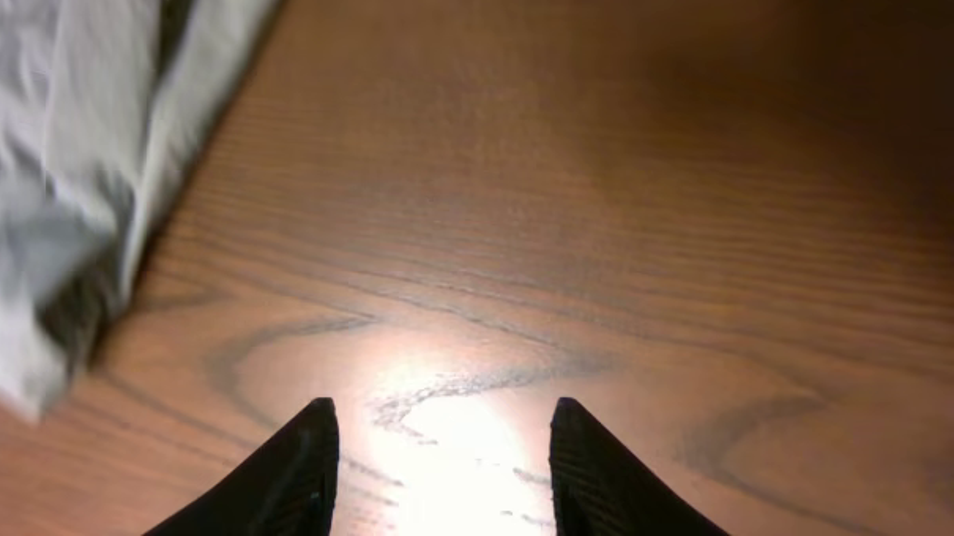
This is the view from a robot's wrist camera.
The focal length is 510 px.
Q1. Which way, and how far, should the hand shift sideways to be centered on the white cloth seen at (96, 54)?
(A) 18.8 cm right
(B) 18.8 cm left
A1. (B) 18.8 cm left

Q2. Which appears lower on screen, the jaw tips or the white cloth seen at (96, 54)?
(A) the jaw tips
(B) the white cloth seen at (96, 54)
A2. (A) the jaw tips

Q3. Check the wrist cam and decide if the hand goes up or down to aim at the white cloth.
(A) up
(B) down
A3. (A) up

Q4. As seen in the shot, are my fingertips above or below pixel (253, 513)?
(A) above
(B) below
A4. (A) above

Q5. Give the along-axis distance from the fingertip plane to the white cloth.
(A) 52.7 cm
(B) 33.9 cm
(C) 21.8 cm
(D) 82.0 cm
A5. (C) 21.8 cm

